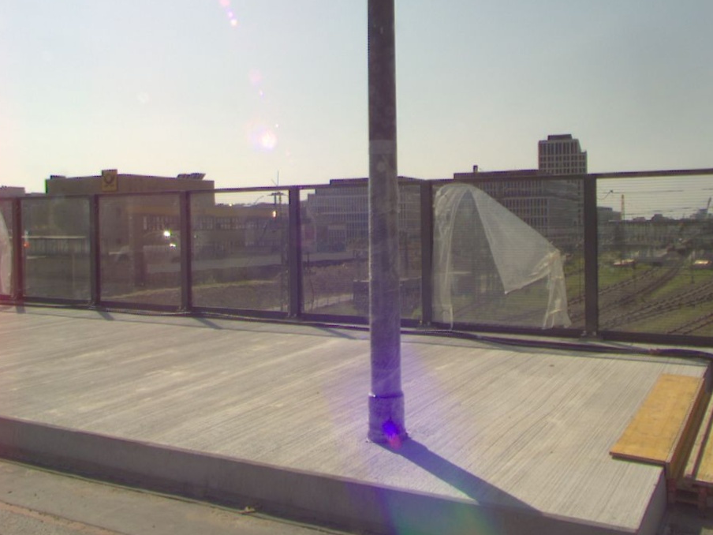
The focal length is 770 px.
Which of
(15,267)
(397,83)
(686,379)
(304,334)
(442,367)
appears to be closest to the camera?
(397,83)

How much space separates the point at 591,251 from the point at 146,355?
5.03 metres

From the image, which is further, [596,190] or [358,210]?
[358,210]

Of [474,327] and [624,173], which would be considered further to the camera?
[474,327]

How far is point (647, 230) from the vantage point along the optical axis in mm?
8682

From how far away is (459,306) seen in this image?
9694 millimetres

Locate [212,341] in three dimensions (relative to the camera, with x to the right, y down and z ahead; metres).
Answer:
(-1.70, 0.84, 9.13)

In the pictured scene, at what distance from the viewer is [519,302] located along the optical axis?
9401 millimetres

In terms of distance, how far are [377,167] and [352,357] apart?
338 centimetres

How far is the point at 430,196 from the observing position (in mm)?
9797

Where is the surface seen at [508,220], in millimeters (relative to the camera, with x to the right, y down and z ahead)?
(1813, -546, 9373)

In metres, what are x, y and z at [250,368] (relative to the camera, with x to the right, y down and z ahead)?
(-1.04, 0.94, 7.55)

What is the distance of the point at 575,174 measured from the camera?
29.4 ft

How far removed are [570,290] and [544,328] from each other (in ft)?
1.72

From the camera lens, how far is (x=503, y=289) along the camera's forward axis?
9473mm

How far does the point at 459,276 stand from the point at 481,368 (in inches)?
99.0

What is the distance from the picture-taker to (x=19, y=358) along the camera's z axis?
8.09 meters

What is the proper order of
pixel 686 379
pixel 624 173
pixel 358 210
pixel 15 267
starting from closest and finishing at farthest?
pixel 686 379 → pixel 624 173 → pixel 358 210 → pixel 15 267

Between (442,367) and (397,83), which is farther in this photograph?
(442,367)

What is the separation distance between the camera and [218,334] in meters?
9.57

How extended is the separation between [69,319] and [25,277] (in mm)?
3091

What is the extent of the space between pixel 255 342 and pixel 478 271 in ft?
9.28

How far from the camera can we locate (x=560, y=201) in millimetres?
9077
